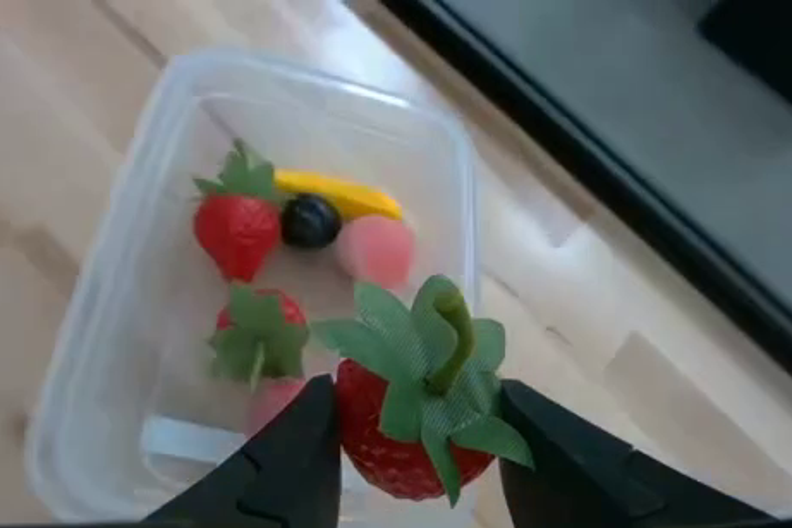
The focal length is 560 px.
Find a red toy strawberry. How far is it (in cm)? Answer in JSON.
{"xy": [237, 233], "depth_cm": 20.5}
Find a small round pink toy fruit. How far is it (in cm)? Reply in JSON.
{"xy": [375, 243], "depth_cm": 22.1}
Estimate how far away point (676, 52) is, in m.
2.033
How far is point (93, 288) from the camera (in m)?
0.158
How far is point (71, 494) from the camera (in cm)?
13.6
